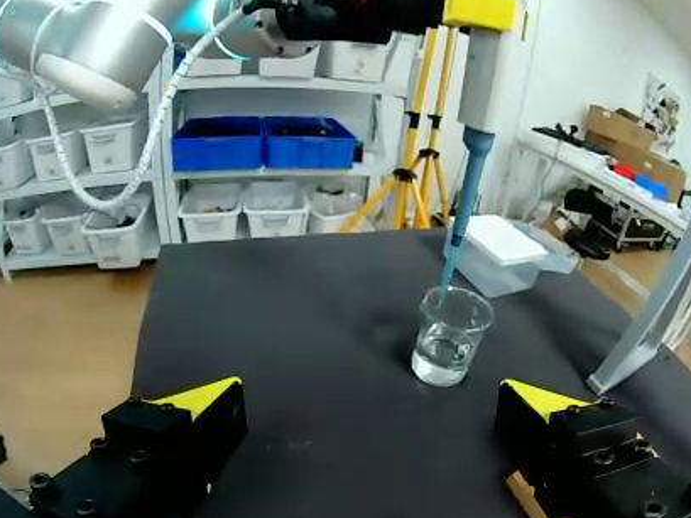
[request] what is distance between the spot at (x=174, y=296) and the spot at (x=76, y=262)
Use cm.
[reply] Somewhere around 165.1 cm.
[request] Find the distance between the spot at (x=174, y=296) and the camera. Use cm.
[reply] The camera is 40.9 cm from the spot at (x=174, y=296).
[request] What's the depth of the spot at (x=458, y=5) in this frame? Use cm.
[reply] Estimated at 15.1 cm.
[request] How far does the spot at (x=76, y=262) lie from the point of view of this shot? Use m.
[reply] That's 1.511 m.
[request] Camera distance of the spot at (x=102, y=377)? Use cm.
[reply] The camera is 109.2 cm from the spot at (x=102, y=377).
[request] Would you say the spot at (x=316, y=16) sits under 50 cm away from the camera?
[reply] yes
